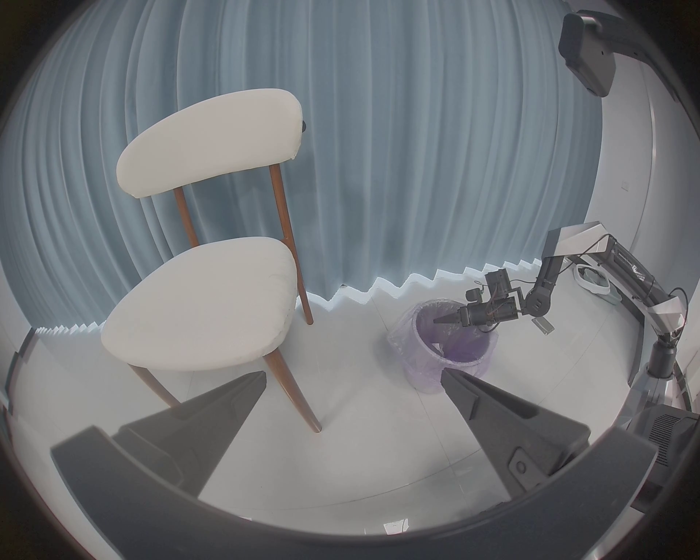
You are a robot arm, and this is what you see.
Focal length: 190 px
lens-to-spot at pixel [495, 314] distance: 41.3 centimeters
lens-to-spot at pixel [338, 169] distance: 61.3 centimeters
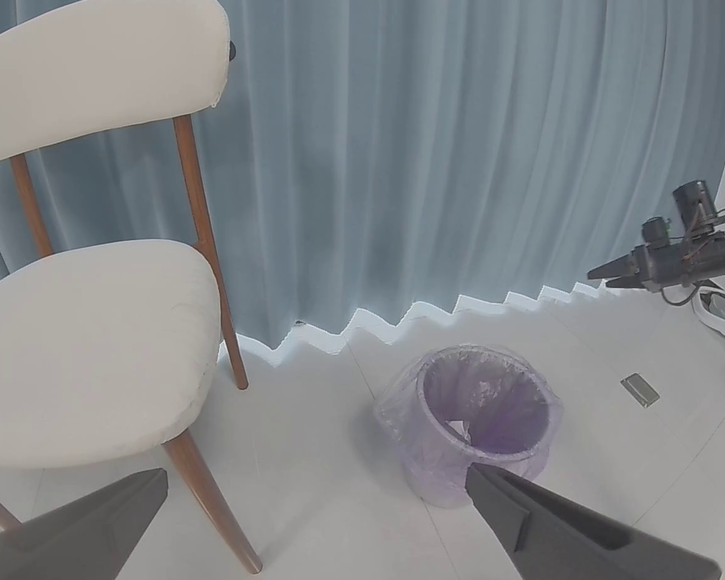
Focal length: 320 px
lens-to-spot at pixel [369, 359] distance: 93.2 centimeters
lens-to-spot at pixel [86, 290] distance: 29.8 centimeters
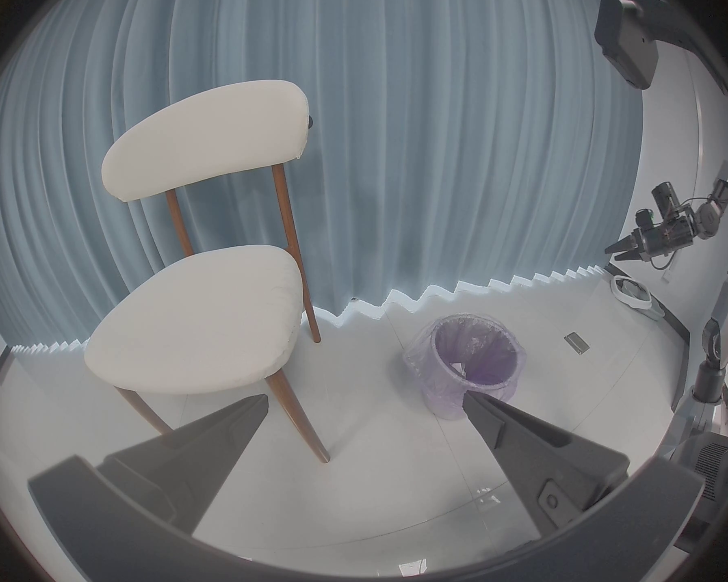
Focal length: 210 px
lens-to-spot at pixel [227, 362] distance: 20.4 centimeters
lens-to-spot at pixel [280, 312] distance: 26.1 centimeters
